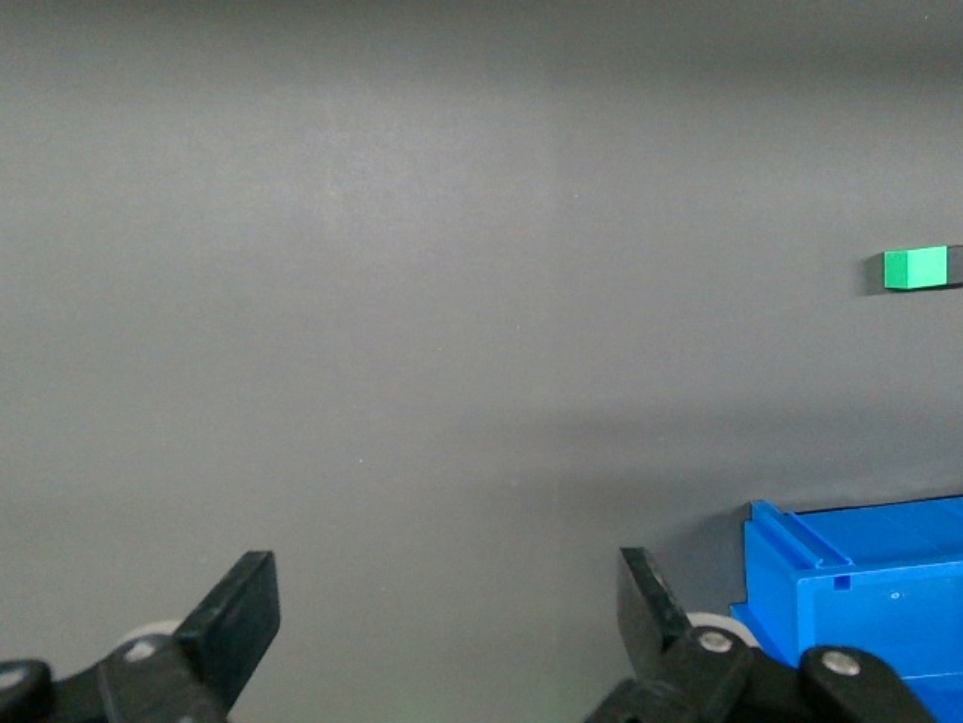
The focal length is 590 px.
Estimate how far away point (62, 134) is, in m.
0.552
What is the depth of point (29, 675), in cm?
10.0
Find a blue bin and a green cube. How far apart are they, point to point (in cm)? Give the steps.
Blue bin: at (867, 579), depth ≈ 46.0 cm
Green cube: at (914, 267), depth ≈ 52.6 cm
Offset across the image ≈ 27.4 cm
Depth offset = 52.6 − 46.0 = 6.6 cm
Straight-line distance = √(offset across the image² + depth offset²) = √(27.4² + 6.6²) = 28.2 cm
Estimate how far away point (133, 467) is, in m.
0.608
